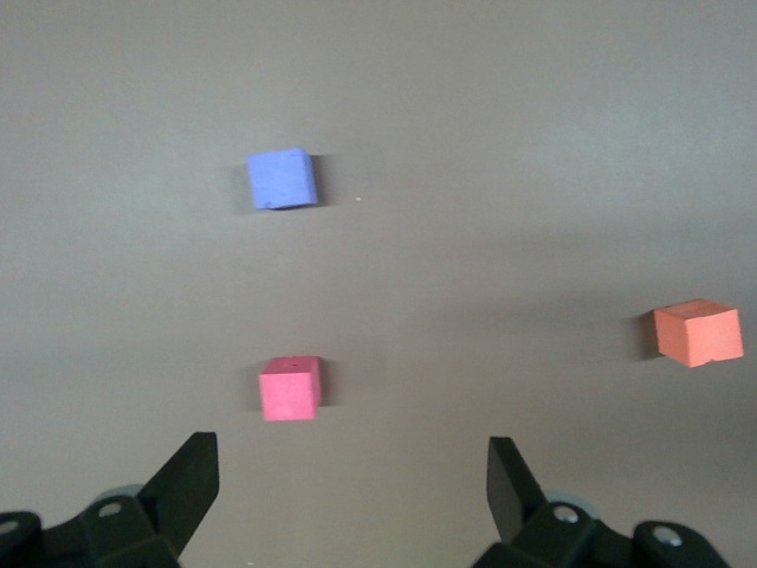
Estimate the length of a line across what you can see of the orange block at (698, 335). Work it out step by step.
Physical size ≈ 7.9 cm
Opposite edges: (693, 301), (703, 364)
Apparent size = √((703 - 693)² + (364 - 301)²) = 64 px
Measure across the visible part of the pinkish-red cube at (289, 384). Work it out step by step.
Physical size ≈ 7.5 cm
Opposite edges: (289, 358), (291, 419)
Apparent size = √((291 - 289)² + (419 - 358)²) = 61 px
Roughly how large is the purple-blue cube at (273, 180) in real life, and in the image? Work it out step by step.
Physical size ≈ 6.7 cm
Opposite edges: (252, 184), (312, 174)
Apparent size = √((312 - 252)² + (184 - 174)²) = 61 px
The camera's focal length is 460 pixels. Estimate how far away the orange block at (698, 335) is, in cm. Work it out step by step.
Depth = focal length · physical size / apparent size = 460 · 7.9 / 64 = 56.8 cm
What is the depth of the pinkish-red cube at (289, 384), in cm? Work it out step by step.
Depth = focal length · physical size / apparent size = 460 · 7.5 / 61 = 56.6 cm
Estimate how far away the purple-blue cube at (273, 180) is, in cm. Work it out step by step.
Depth = focal length · physical size / apparent size = 460 · 6.7 / 61 = 50.5 cm
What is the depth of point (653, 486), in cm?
62.3
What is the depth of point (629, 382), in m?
0.597
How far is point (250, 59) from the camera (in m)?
0.527
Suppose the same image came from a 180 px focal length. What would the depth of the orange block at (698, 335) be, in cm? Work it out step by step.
Depth = focal length · physical size / apparent size = 180 · 7.9 / 64 = 22.2 cm
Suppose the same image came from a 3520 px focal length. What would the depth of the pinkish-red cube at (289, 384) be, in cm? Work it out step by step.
Depth = focal length · physical size / apparent size = 3520 · 7.5 / 61 = 432.8 cm
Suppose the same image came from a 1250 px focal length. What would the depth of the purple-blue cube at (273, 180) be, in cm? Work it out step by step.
Depth = focal length · physical size / apparent size = 1250 · 6.7 / 61 = 137.3 cm
